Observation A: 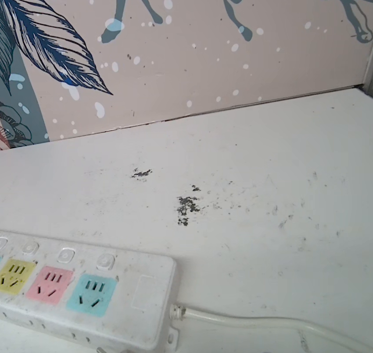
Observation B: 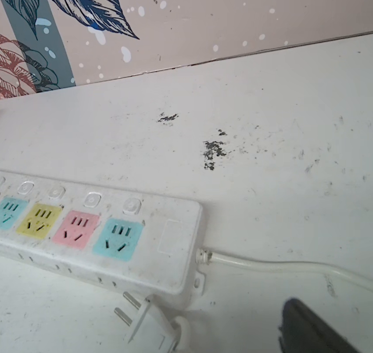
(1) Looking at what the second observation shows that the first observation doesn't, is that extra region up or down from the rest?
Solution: down
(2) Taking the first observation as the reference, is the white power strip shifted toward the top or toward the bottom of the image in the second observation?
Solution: toward the top
